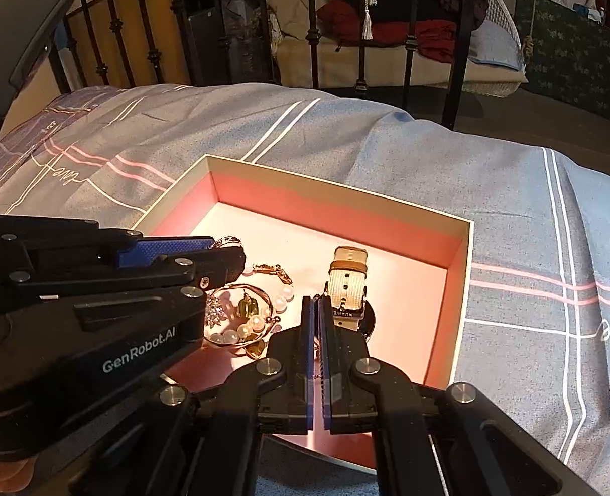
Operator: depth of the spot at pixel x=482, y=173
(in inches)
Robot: I'd say 10.1 inches.
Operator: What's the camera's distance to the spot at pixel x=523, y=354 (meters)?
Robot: That's 0.154 meters.
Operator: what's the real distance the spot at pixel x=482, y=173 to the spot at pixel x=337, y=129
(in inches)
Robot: Just about 6.2 inches.
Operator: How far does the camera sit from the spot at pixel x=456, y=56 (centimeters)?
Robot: Somewhere near 54.4 centimeters.
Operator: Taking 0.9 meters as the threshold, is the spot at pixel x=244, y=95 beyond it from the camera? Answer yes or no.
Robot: No
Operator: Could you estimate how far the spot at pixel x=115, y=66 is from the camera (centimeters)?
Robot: About 68.8 centimeters.
